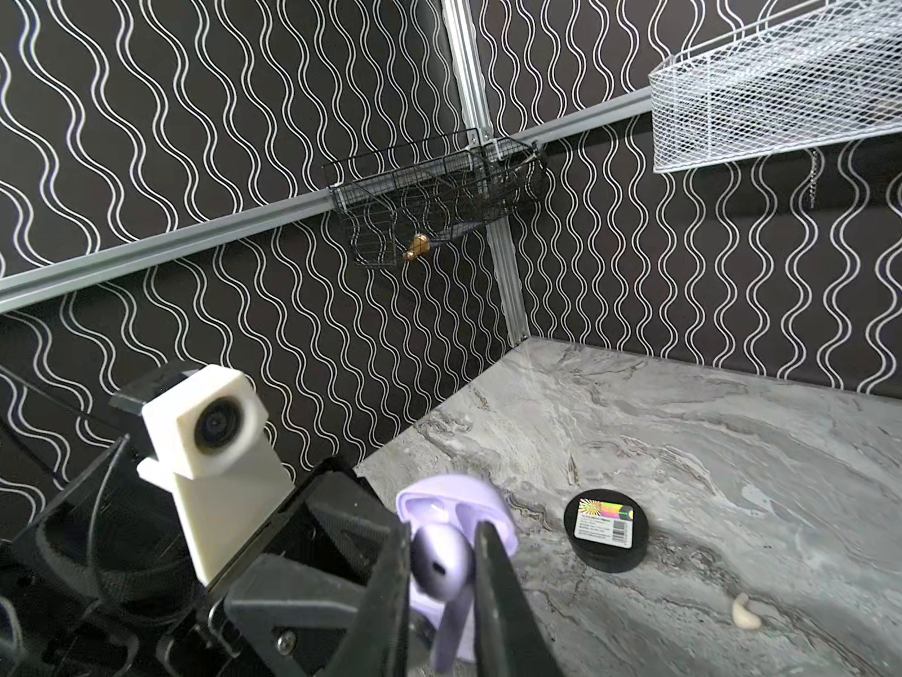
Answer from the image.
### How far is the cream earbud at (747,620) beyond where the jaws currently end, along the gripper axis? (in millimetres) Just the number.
115

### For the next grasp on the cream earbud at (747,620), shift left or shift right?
right

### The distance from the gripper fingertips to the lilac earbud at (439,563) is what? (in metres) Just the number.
0.010

